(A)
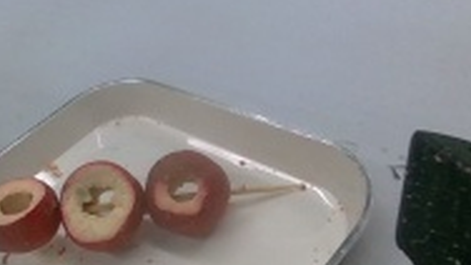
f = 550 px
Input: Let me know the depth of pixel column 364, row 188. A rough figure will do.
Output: 186 mm
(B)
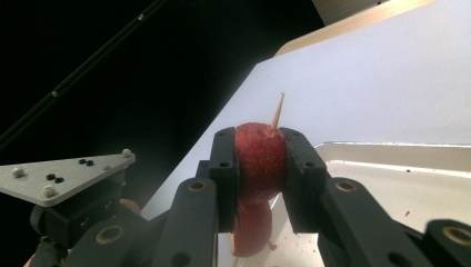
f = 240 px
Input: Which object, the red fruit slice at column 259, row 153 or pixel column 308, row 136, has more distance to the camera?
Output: Pixel column 308, row 136
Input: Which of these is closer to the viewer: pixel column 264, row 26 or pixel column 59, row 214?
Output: Pixel column 59, row 214
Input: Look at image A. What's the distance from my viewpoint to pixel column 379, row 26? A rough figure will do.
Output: 291 mm
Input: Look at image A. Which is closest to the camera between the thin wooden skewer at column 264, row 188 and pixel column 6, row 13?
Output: The thin wooden skewer at column 264, row 188
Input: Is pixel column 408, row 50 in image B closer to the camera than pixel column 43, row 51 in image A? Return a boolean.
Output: True
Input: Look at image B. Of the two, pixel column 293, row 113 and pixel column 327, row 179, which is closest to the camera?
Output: Pixel column 327, row 179
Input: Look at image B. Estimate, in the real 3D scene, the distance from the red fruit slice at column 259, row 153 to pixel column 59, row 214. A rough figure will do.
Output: 127 mm
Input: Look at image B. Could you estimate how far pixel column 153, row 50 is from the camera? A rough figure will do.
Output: 999 mm
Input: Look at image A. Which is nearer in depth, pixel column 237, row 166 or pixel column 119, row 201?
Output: Pixel column 119, row 201
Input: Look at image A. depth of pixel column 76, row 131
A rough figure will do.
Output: 264 mm
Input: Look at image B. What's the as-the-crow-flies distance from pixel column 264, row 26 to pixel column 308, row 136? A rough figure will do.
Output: 961 mm
